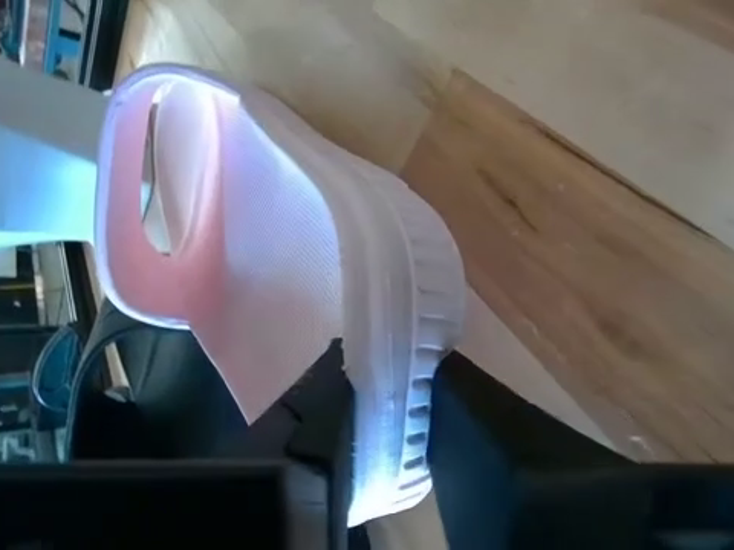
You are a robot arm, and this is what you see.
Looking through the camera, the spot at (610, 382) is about 0.106 m away.
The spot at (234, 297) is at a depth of 0.191 m.
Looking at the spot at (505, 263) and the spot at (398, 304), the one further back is the spot at (505, 263).
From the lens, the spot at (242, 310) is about 0.186 m away.
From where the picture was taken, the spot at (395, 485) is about 0.095 m away.
